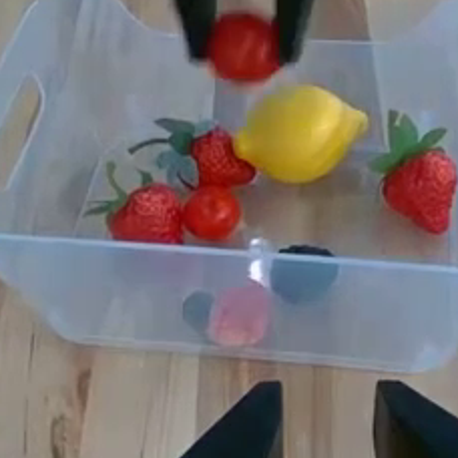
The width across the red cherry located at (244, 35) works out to 0.02 m.
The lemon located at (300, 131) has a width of 0.04 m.
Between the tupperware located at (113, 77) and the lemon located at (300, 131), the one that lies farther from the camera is the tupperware.
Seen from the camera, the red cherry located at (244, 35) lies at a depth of 0.19 m.
